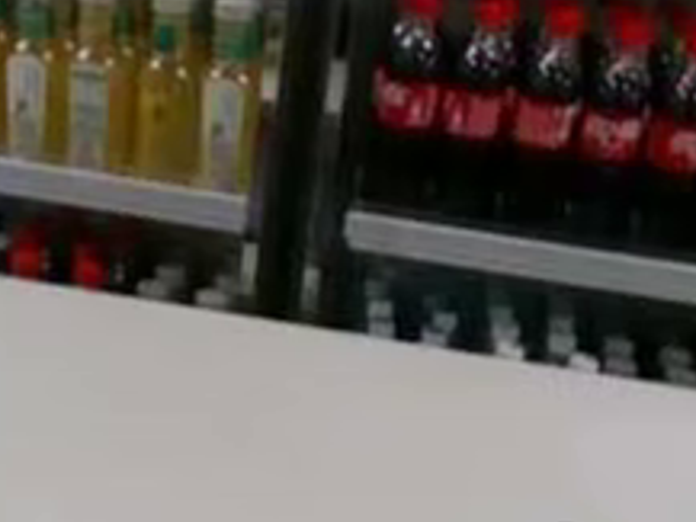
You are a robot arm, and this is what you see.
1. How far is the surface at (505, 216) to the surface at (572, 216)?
~7.0 centimeters.
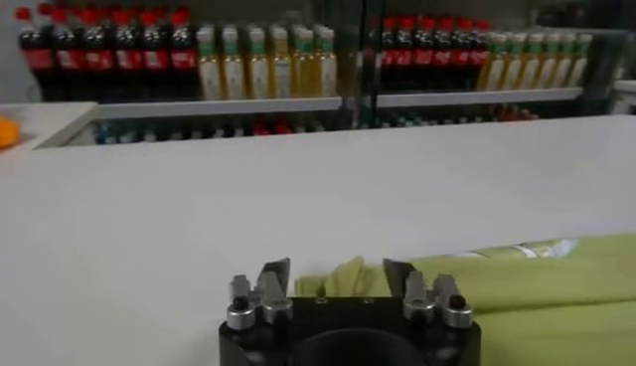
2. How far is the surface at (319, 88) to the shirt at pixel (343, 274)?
~88.1 centimeters.
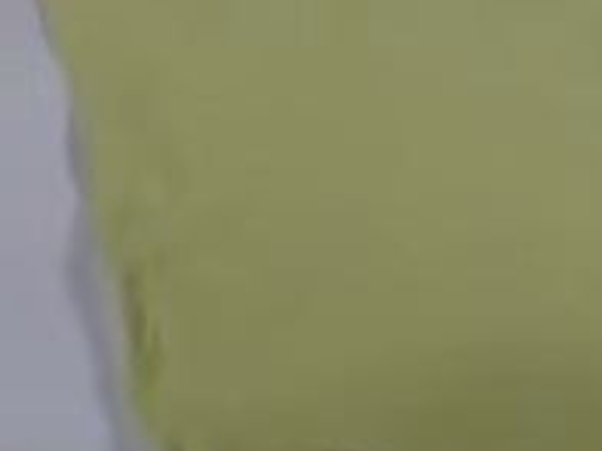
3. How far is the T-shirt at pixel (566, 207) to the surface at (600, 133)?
~6.1 centimeters.
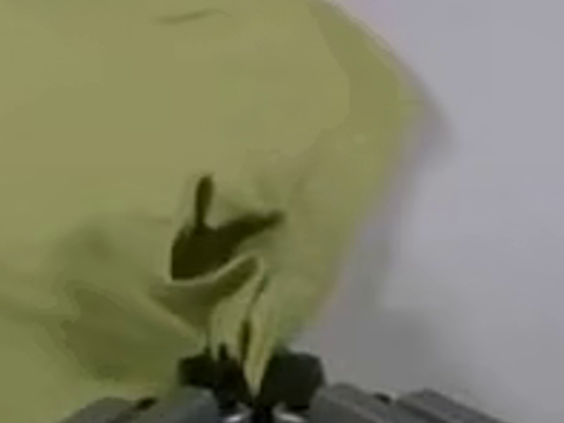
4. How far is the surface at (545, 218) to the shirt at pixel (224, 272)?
~10.7 centimeters.
